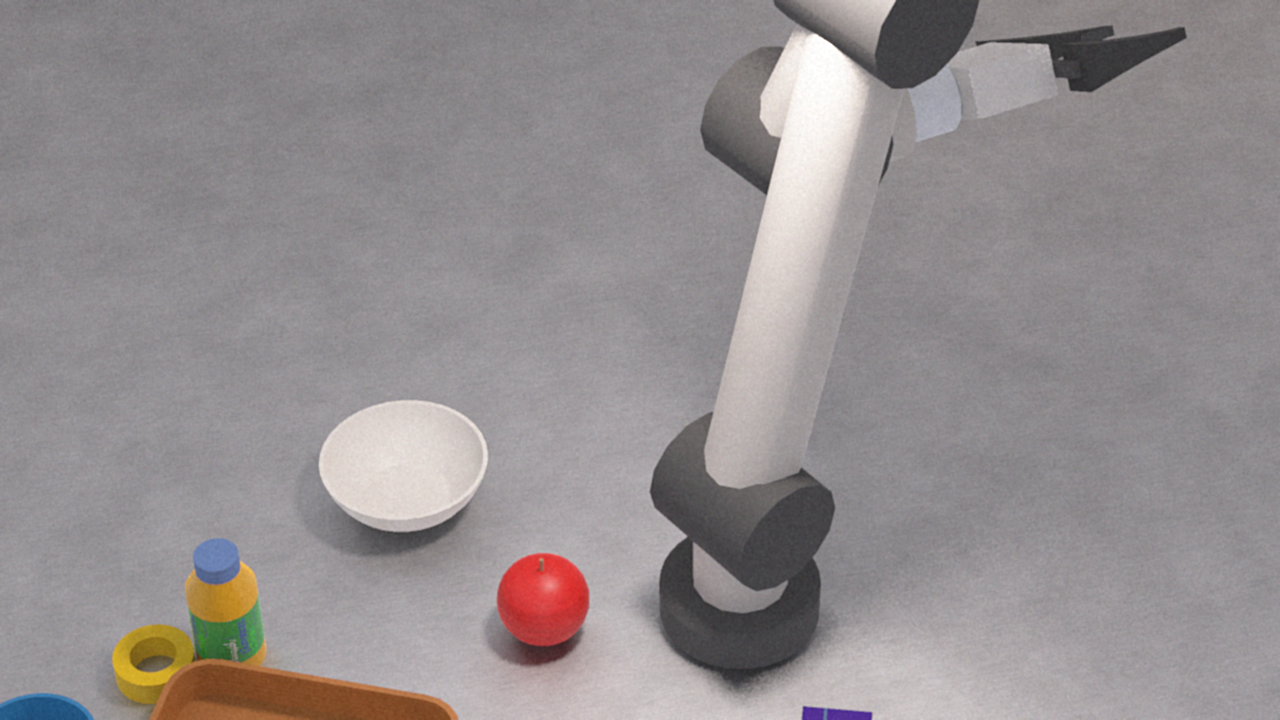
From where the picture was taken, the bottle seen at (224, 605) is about 1.87 m away.
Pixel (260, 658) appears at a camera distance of 1.92 m.
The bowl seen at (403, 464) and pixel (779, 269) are 0.42 m apart.
